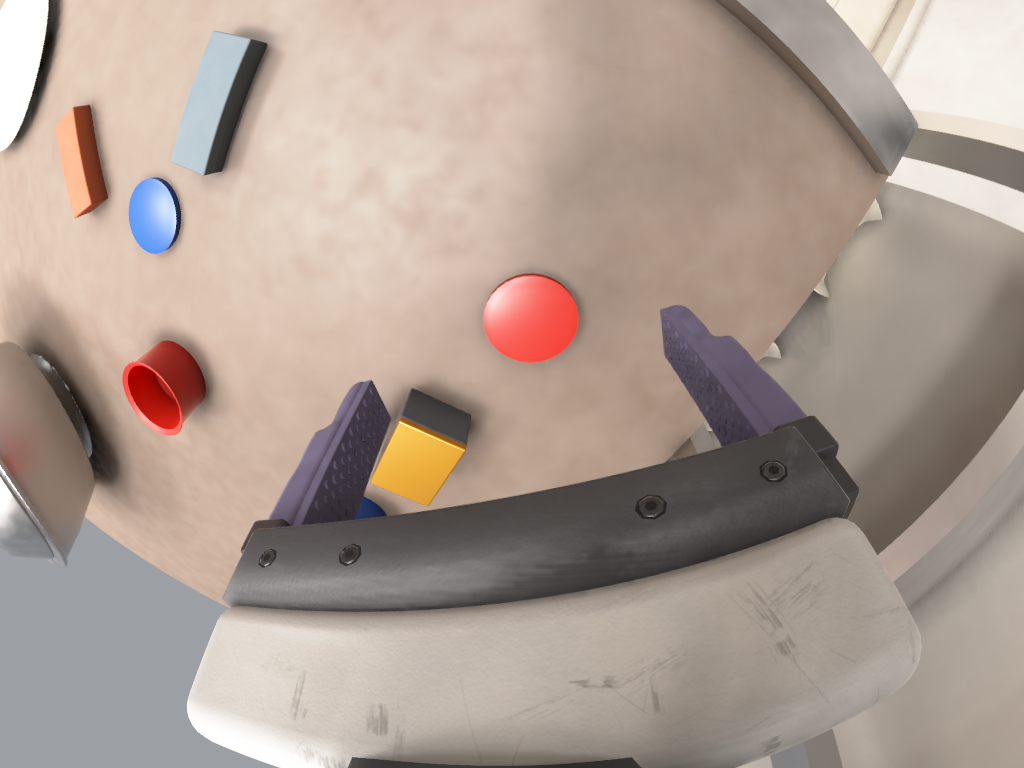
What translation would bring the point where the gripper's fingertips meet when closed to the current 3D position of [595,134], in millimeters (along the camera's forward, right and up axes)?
(133, 65, 194)

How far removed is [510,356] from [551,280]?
83 mm

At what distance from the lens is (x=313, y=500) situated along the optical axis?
101 mm

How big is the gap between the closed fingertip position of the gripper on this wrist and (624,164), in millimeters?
244

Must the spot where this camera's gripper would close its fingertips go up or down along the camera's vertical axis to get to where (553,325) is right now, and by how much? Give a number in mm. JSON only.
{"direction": "up", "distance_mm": 46}

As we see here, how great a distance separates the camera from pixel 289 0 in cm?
20.7

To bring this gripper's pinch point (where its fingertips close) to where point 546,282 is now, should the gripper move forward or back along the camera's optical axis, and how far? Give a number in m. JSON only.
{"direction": "forward", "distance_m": 0.195}

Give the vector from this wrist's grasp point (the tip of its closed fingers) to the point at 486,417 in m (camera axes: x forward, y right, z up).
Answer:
(0.286, -0.029, -0.042)

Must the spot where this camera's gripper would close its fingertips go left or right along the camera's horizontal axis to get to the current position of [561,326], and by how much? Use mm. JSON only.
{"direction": "right", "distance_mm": 43}

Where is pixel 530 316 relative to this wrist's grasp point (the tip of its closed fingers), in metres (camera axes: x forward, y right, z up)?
(0.212, 0.015, 0.054)

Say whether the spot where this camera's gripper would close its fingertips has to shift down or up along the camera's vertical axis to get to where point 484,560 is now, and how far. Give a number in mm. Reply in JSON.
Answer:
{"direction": "down", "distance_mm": 33}

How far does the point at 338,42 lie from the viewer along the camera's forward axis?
0.776ft

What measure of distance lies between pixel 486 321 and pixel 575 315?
0.264ft

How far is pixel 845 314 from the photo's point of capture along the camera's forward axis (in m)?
0.436

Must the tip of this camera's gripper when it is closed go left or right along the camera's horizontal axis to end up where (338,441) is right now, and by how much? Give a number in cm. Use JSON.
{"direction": "left", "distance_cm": 5.7}

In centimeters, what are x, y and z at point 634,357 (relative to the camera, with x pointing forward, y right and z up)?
(39.6, 12.1, 2.6)

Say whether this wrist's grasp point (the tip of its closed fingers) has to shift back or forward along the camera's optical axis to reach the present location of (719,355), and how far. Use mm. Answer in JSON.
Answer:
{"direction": "back", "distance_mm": 48}

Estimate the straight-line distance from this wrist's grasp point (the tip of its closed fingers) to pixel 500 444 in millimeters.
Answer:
315

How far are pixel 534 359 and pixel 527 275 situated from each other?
0.270ft

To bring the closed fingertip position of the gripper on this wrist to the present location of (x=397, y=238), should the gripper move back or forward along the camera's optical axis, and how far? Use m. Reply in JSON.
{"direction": "forward", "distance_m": 0.183}
